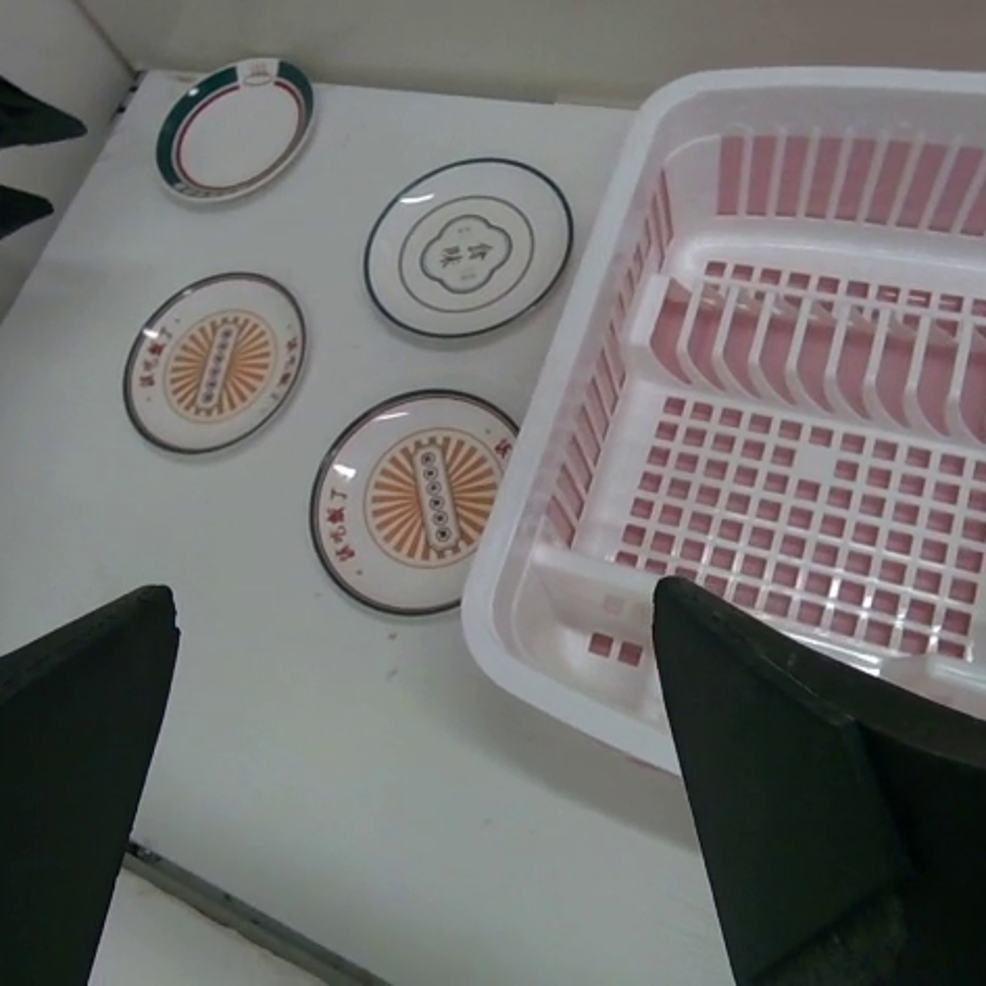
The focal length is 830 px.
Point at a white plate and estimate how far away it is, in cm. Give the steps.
Pixel: (217, 359)
Endpoints: (143, 435), (286, 292)
Span in pixels = sqrt((286 - 143)^2 + (435 - 292)^2) = 202 px
Physical span ≈ 17.8 cm
Depth = focal length * physical span / span in pixels = 830 * 17.8 / 202 = 73.1 cm
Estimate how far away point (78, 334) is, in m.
0.797
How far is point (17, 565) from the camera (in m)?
0.720
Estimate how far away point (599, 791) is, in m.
0.527
